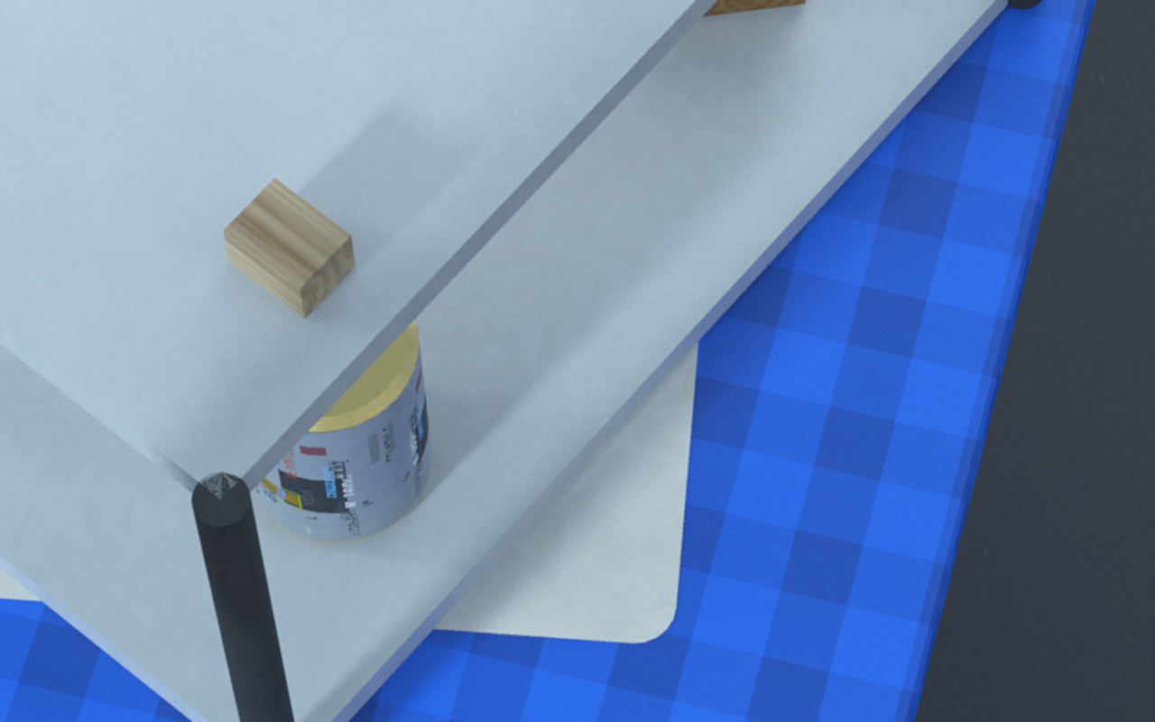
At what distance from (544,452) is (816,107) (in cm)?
19.2

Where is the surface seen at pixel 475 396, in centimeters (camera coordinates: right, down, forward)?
(-4.1, 1.4, 195.2)

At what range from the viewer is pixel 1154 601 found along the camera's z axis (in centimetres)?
279.3

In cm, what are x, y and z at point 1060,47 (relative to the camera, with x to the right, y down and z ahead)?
(20.2, -13.1, 203.7)

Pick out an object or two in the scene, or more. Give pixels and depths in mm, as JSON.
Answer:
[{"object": "block", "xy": [290, 248], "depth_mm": 1664}]

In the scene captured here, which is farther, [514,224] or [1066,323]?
[1066,323]

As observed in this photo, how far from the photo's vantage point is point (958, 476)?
76.81 inches

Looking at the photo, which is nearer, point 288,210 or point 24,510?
point 288,210

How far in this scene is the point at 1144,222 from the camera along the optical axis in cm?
290.1

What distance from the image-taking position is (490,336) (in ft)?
6.444

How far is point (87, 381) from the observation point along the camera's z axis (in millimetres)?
1670

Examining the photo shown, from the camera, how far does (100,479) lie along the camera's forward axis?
1940mm

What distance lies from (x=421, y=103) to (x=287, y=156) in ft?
0.168

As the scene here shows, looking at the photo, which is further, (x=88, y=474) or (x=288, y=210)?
(x=88, y=474)

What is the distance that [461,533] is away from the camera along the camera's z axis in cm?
192.6

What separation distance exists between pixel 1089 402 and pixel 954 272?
2.862 feet

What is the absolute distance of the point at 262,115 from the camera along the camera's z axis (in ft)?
5.624

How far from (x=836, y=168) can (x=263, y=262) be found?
0.397 meters
